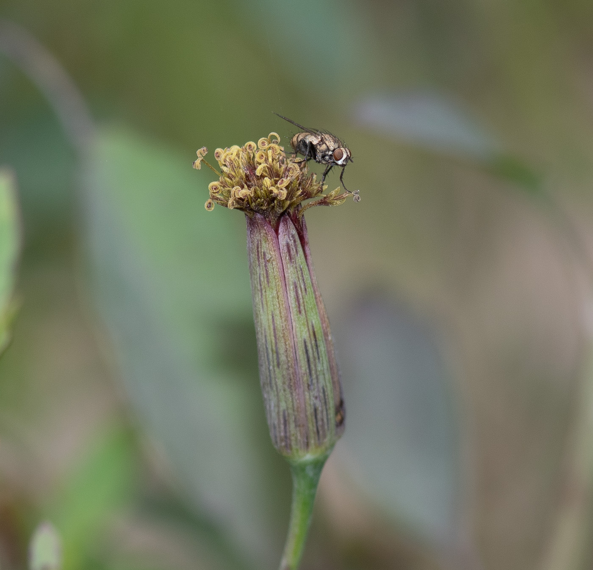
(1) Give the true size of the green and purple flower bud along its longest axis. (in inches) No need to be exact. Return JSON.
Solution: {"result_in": 1}
